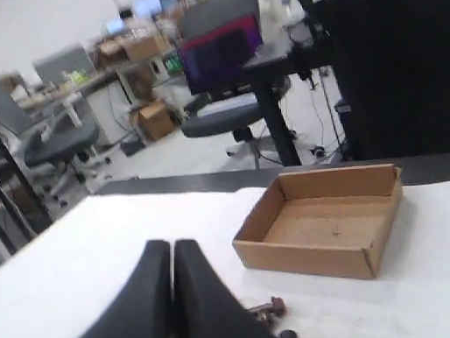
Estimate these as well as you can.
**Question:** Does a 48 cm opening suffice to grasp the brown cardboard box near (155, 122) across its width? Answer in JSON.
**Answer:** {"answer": true}

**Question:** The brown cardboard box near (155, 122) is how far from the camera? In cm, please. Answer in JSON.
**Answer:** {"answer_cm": 375.9}

